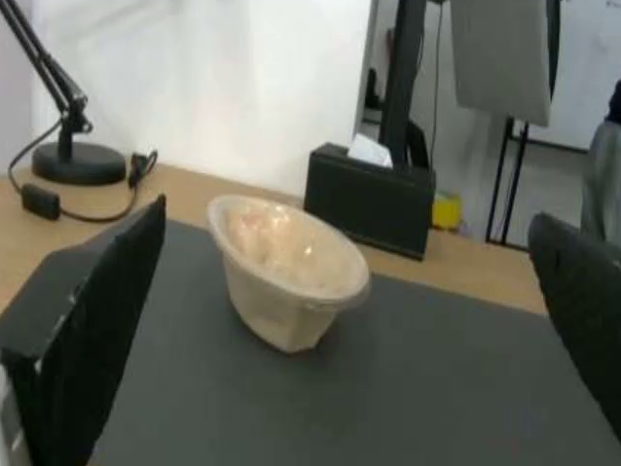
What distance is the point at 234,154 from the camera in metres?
0.944

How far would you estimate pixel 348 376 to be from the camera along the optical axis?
1.436 ft

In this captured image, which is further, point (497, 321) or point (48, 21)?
point (48, 21)

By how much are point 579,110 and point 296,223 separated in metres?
2.623

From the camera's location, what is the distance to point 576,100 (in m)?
2.631

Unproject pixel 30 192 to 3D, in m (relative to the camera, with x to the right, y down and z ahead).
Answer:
(-0.373, -0.041, 0.625)

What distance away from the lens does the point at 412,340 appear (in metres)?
0.513

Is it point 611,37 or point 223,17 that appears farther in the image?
point 611,37

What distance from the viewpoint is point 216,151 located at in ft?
3.110

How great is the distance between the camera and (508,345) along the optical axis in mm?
545

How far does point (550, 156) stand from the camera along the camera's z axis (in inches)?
108.62

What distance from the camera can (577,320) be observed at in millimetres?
112

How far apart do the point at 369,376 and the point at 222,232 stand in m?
0.182

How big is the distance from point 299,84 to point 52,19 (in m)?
0.524

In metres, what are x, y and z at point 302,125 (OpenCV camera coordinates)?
(-0.016, -0.156, 0.915)

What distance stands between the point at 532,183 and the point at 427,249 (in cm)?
233.6

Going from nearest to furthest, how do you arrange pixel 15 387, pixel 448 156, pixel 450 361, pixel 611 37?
pixel 15 387
pixel 450 361
pixel 611 37
pixel 448 156

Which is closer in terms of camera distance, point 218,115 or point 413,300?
point 413,300

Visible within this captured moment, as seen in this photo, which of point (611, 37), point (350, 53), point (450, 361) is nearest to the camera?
point (450, 361)

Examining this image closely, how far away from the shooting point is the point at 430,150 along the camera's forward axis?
9.939 ft

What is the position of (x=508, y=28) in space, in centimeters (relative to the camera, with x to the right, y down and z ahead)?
(77.0, -59.7, 183.2)

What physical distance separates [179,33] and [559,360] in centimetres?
77.5

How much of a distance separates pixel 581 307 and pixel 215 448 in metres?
0.283
